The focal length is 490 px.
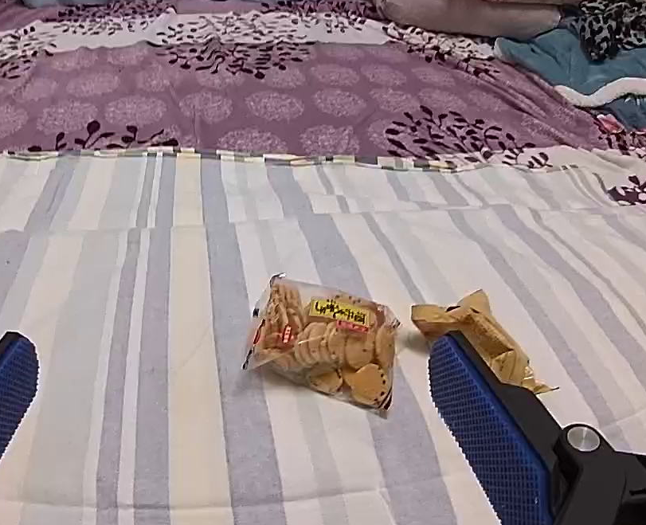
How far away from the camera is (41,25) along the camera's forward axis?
93.9 cm

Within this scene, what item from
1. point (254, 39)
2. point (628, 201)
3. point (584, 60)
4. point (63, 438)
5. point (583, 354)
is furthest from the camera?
point (584, 60)

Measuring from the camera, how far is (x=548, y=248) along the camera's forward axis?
0.47m

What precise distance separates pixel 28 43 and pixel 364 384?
1035mm

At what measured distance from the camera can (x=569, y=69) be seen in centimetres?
111.8

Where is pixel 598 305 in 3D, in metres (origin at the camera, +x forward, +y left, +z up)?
(0.397, -0.253, -0.046)

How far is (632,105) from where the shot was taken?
3.292ft

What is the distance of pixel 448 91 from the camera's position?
94.6 cm

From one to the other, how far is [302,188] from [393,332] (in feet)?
1.02

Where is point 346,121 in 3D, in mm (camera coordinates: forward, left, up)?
(764, -42, 223)

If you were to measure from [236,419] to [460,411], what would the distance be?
0.648 feet

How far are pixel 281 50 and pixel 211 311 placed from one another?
787mm

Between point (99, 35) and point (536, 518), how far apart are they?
113.7 cm

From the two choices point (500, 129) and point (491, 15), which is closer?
point (500, 129)

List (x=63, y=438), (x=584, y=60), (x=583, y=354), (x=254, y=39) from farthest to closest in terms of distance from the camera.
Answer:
(x=584, y=60)
(x=254, y=39)
(x=583, y=354)
(x=63, y=438)

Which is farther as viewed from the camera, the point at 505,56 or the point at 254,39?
the point at 505,56

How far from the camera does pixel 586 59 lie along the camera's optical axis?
1088mm

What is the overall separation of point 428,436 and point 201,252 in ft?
0.77

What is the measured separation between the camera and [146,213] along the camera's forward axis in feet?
1.62

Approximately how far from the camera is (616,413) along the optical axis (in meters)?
0.30

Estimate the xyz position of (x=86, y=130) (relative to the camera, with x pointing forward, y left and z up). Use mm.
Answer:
(631, 339, 188)

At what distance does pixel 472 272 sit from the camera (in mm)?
419

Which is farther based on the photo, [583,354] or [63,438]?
[583,354]
